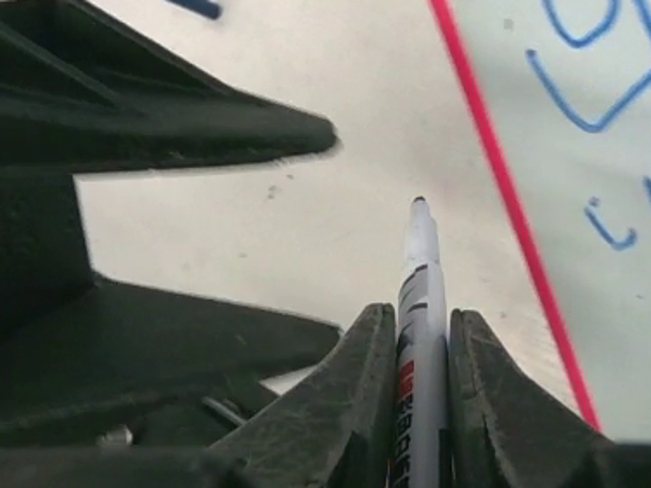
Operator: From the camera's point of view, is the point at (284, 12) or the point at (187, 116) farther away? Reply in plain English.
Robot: Between the point at (187, 116) and the point at (284, 12), the one lying at greater depth is the point at (284, 12).
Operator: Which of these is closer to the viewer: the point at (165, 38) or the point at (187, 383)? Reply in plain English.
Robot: Between the point at (165, 38) and the point at (187, 383), the one closer to the camera is the point at (187, 383).
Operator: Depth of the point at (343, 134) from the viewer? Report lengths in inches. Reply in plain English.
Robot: The camera sees the point at (343, 134) at a depth of 17.6in.
